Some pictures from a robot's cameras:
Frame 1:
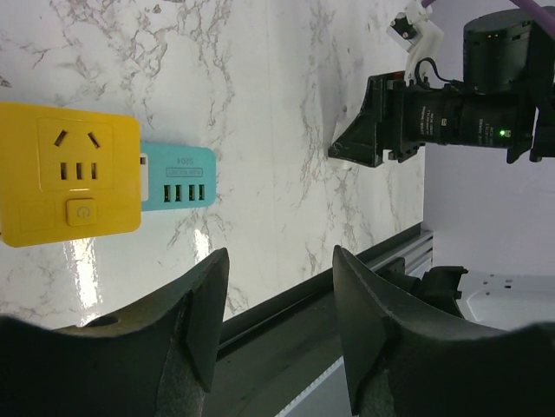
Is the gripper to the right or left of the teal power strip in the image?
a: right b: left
a
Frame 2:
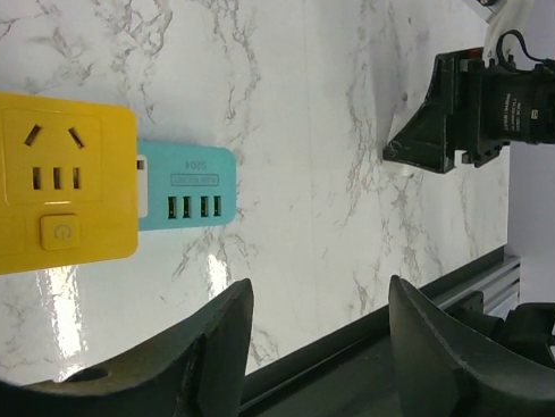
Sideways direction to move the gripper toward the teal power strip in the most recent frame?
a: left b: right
a
